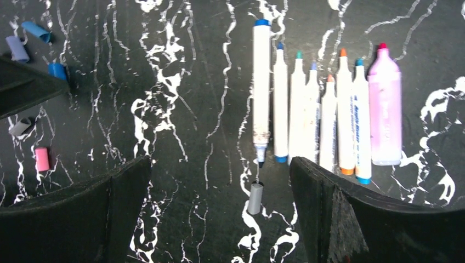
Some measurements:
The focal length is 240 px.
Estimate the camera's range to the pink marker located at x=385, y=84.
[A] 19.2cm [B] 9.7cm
[A]
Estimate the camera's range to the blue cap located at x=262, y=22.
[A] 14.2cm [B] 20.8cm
[B]
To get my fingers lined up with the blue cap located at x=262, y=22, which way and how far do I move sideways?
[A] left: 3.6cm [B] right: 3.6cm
[B]
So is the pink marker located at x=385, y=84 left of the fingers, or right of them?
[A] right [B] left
[A]
